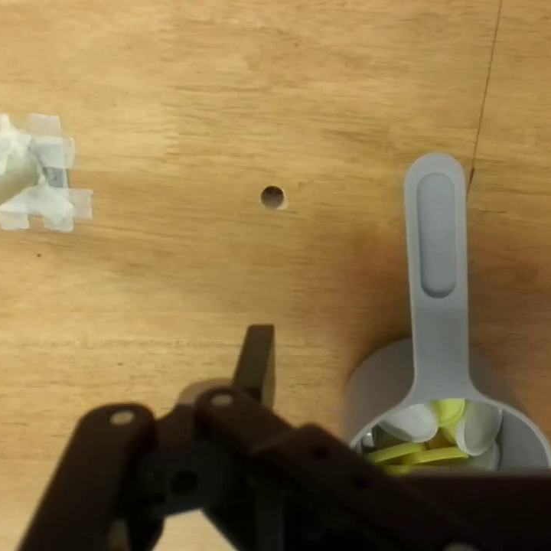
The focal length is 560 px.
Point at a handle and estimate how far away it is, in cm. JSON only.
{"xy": [434, 177], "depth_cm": 17.4}
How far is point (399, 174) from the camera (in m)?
0.228
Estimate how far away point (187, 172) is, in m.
0.228
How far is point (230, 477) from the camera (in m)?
0.116
